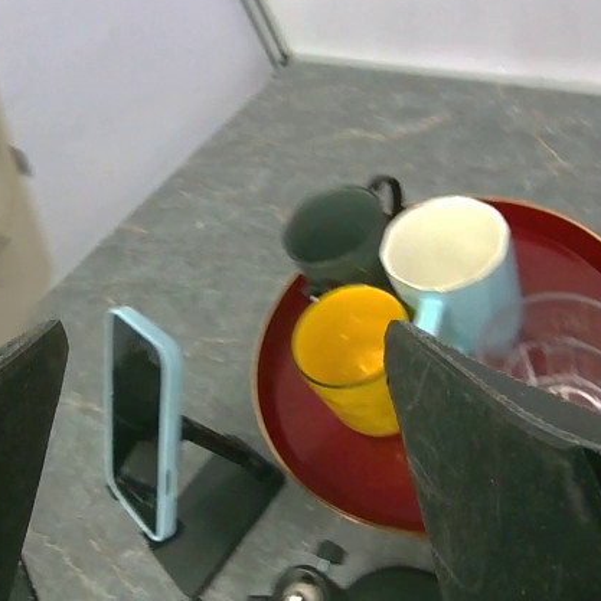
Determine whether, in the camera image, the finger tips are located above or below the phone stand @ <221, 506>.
above
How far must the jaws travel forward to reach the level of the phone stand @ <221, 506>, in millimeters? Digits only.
59
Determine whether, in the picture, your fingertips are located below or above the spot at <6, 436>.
above
